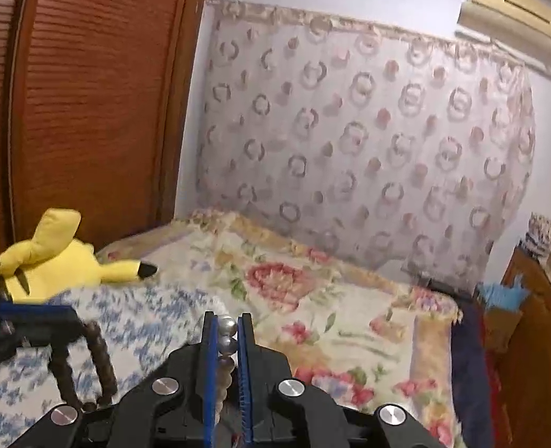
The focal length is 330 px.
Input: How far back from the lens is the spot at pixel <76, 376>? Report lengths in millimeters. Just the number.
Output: 319
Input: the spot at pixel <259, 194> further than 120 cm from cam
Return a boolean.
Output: true
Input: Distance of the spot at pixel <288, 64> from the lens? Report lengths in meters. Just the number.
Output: 1.990
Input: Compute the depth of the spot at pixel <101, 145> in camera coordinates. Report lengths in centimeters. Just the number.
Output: 102.1
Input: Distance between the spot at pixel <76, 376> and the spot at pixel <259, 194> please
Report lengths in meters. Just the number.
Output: 2.021
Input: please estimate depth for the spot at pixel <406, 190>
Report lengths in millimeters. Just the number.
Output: 1960
